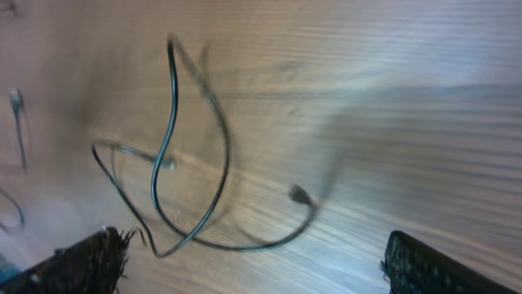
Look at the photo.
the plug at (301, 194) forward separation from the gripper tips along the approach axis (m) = 0.153
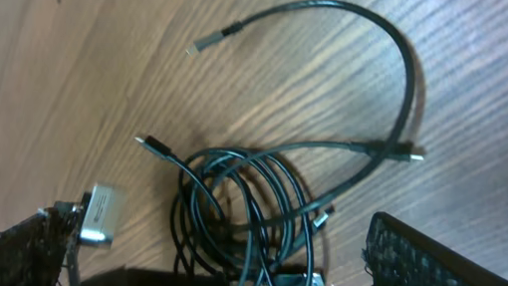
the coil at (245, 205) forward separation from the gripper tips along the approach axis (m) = 0.133
